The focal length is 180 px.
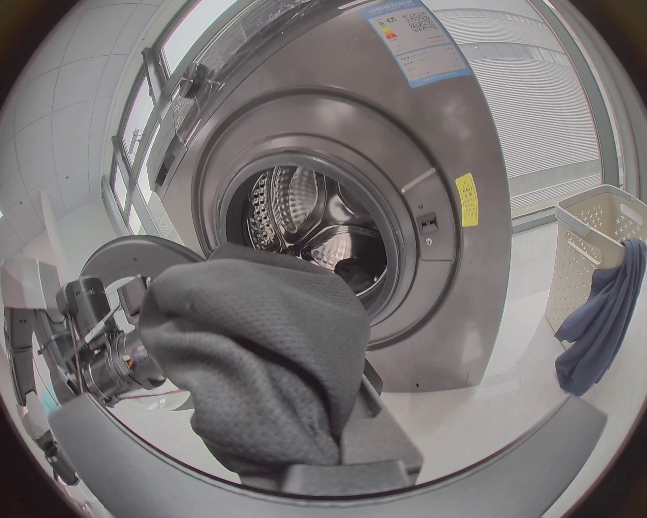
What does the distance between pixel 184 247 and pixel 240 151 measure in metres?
0.23

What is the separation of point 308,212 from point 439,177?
431 mm

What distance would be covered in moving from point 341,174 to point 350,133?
45mm

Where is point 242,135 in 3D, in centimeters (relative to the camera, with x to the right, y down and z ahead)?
(-11.0, -16.6, 19.1)

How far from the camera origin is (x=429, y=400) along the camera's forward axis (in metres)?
0.33

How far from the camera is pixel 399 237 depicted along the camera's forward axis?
0.629 ft

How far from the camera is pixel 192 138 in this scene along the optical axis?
0.20 m

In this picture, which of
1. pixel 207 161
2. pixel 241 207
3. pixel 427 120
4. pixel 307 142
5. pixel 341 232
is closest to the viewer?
pixel 427 120

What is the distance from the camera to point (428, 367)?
0.29 meters

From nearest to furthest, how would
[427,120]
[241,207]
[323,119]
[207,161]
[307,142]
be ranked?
[427,120] → [323,119] → [307,142] → [207,161] → [241,207]

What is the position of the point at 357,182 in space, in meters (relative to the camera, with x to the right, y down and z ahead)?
(0.035, -0.081, 0.178)

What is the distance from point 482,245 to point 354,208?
35.3cm

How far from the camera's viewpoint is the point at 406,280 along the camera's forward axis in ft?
0.72

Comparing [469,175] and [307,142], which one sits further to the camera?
[307,142]

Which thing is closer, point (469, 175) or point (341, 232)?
point (469, 175)

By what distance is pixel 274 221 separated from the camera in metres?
0.60

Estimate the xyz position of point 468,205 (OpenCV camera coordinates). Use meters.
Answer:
(0.147, -0.054, 0.143)

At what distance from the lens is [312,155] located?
17.8cm

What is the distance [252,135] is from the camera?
18.9 centimetres

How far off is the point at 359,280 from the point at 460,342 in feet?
0.83

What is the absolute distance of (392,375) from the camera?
343mm

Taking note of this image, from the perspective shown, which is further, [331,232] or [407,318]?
[331,232]

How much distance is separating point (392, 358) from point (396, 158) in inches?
13.46
